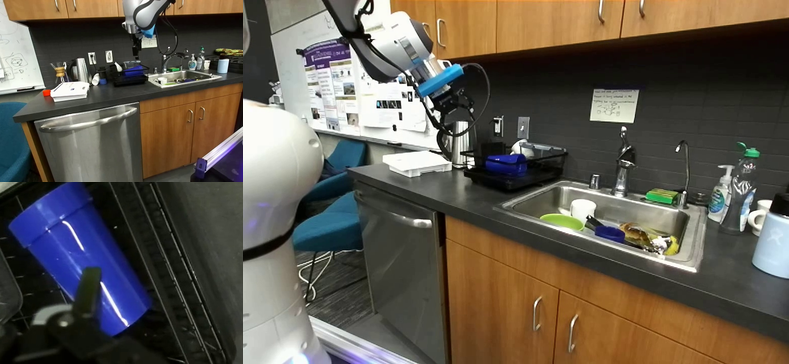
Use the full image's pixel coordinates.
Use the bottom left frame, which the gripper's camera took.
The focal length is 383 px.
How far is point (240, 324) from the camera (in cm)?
43.1
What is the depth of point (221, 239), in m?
0.412
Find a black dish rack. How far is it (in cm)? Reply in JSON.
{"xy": [162, 260], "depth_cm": 40.6}
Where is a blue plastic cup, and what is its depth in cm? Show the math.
Location: (84, 244)
Opposite edges: (40, 198), (130, 325)
Size in the image = √((130 - 40)² + (325 - 198)²) = 156 px
Physical size ≈ 15.1 cm
Distance from the camera = focal length × physical size / size in the image = 383 × 15.1 / 156 = 37.1 cm
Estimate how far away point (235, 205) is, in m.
0.393
